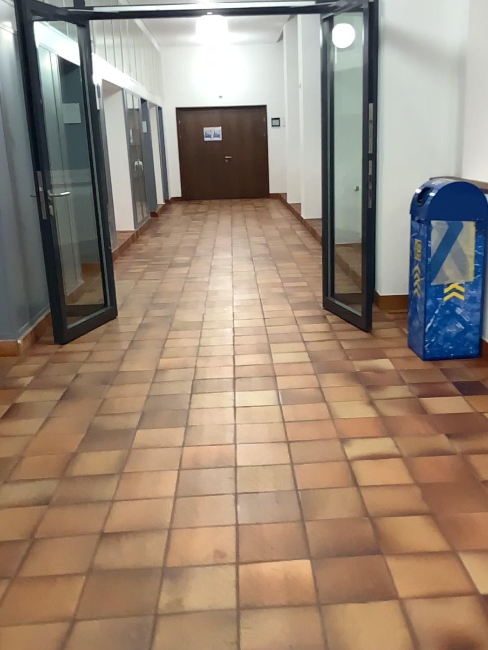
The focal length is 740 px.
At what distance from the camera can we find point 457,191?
4.40 meters

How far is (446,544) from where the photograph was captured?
2526 mm

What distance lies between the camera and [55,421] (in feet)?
12.5

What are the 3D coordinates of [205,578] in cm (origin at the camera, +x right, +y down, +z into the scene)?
(-13, 83, 240)

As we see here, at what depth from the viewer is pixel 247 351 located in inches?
190

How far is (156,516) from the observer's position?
282 centimetres

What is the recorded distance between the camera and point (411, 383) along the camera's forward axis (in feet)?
13.7

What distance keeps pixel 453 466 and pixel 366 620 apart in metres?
1.14

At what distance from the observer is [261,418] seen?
375 cm

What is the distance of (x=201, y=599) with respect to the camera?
89.9 inches

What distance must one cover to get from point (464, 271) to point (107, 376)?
2.24m

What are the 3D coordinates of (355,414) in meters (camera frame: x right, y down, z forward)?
(0.57, 0.46, 3.74)

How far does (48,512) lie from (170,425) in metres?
0.94

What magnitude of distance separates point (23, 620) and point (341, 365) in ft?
8.82

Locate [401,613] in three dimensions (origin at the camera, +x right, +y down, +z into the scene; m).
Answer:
(0.47, 0.86, 2.16)

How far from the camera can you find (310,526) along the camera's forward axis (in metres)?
2.68
